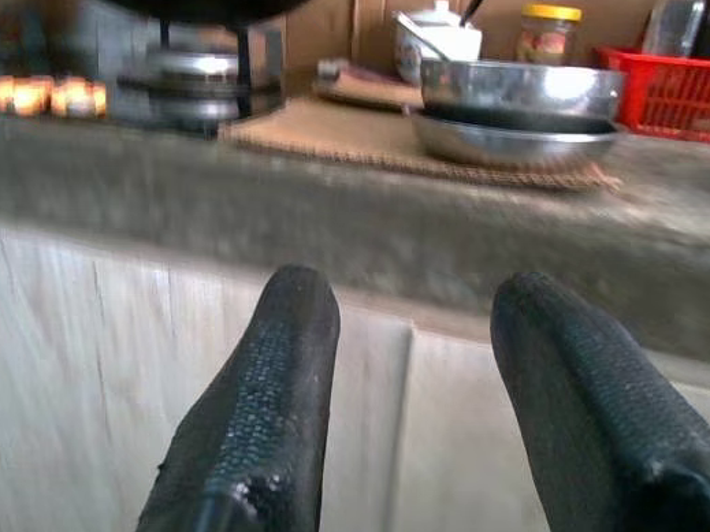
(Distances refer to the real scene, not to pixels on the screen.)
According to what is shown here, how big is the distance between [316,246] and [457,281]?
10.3 centimetres

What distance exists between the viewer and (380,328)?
0.416 metres

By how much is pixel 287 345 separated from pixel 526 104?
355 mm

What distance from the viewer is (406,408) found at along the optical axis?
43.7 cm

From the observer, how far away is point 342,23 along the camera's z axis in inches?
33.16

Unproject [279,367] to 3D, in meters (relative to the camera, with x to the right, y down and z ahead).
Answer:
(-0.009, 0.012, 0.068)

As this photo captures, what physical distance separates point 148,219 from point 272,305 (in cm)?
37.4

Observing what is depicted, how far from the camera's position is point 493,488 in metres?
0.450

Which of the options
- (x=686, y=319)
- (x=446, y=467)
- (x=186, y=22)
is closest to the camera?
(x=686, y=319)

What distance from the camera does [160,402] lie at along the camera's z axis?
19.75 inches

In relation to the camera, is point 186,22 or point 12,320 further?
point 186,22

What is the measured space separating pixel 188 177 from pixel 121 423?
26.2 centimetres

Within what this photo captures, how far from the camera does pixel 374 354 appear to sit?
427mm

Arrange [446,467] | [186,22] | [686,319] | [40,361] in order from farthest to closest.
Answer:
[186,22] → [40,361] → [446,467] → [686,319]

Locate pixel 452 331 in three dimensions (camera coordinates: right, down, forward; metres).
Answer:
(0.070, 0.047, 0.402)

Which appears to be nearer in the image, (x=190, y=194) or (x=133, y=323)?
(x=190, y=194)

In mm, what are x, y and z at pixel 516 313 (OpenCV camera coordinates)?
(27, 8, 93)

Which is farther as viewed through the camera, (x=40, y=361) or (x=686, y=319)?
(x=40, y=361)

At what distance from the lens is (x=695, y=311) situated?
0.357m

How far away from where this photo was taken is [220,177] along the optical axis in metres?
0.396

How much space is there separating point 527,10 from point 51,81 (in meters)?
0.564

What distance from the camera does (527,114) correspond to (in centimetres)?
38.1

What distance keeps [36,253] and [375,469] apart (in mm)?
336
